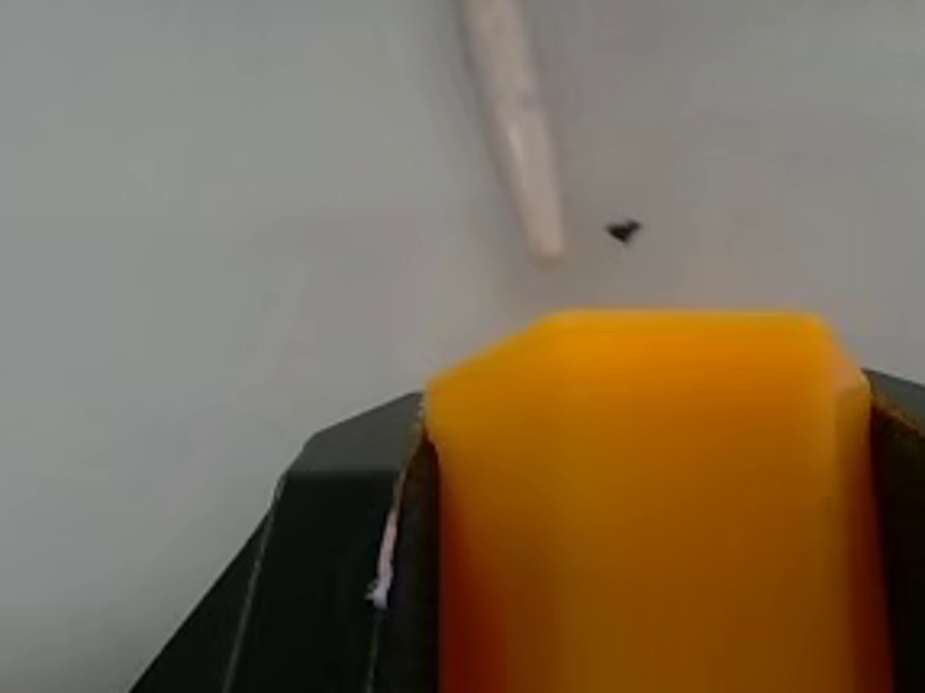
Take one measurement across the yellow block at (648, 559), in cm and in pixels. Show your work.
Physical span ≈ 2.8 cm
Opposite edges: (442, 568), (873, 551)
Apparent span = √((873 - 442)² + (568 - 551)²) = 431 px
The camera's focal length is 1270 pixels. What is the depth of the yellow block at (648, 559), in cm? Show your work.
Distance = focal length × physical span / apparent span = 1270 × 2.8 / 431 = 8.3 cm
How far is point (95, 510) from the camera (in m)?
0.097
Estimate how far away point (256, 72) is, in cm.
10.7
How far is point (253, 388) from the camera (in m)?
0.100
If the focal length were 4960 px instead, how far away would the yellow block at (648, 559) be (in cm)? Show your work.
Distance = focal length × physical span / apparent span = 4960 × 2.8 / 431 = 32.2 cm
